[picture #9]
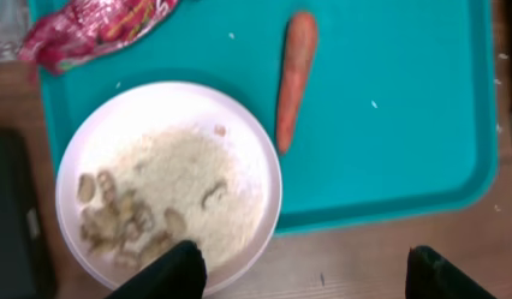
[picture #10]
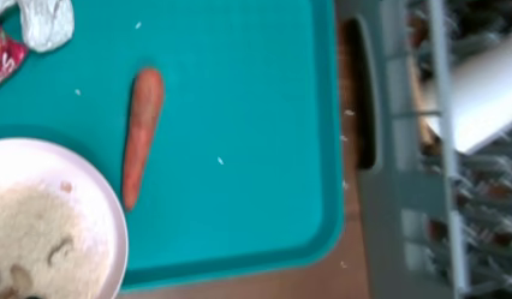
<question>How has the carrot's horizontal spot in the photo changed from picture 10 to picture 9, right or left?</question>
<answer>Right</answer>
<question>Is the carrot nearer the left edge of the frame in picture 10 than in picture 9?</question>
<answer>Yes</answer>
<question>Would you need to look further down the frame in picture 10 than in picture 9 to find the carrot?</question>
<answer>Yes</answer>
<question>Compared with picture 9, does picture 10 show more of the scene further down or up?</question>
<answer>Up</answer>
